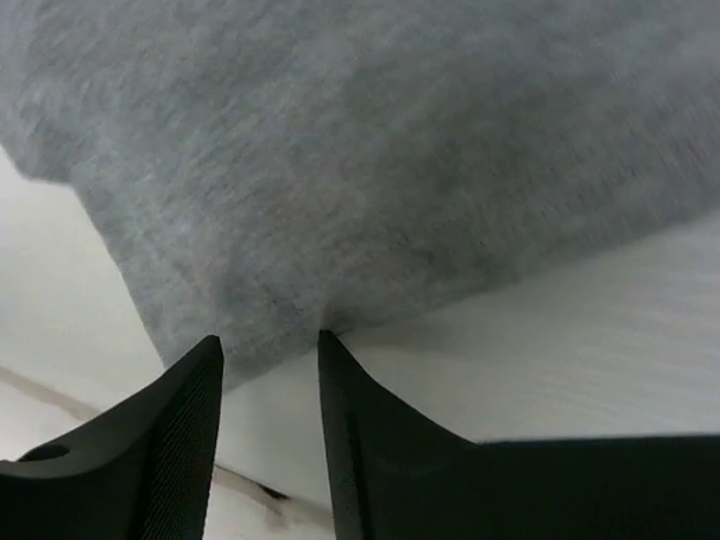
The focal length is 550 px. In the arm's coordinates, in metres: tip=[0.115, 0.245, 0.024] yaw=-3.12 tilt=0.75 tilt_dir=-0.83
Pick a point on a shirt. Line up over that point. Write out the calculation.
Shirt: pixel (328, 117)
Going straight down, the gripper lands at: (293, 328)
Error right in the picture ≈ 0.011 m
Error up in the picture ≈ 0.059 m
Picture right, in the arm's axes = (cos(yaw), sin(yaw)) = (cos(-3.12), sin(-3.12)) = (-1.000, -0.022)
Picture up, in the arm's axes = (-sin(yaw), cos(yaw)) = (0.022, -1.000)
Move = error right · picture right + error up · picture up = 0.011 · (-1.000, -0.022) + 0.059 · (0.022, -1.000) = (-0.010, -0.059) m
Target = tip + move = (0.115, 0.245) + (-0.010, -0.059) = (0.105, 0.186) m
Length of the move = √((-0.010)² + (-0.059)²) = 0.060 m
Lined up already (within 0.02 m)? 0.060 ≥ 0.02, so no
